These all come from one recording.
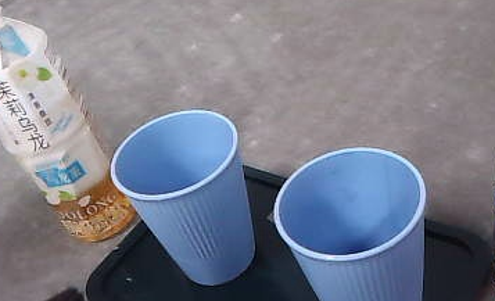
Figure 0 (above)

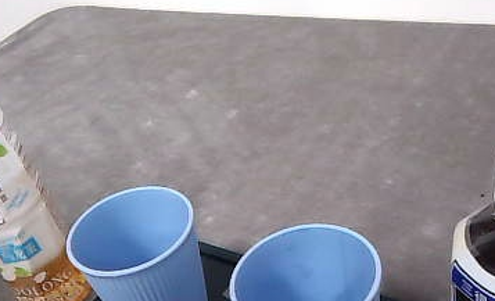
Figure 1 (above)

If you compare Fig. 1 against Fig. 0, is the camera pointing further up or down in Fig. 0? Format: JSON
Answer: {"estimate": "down"}
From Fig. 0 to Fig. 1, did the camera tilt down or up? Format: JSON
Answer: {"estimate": "up"}
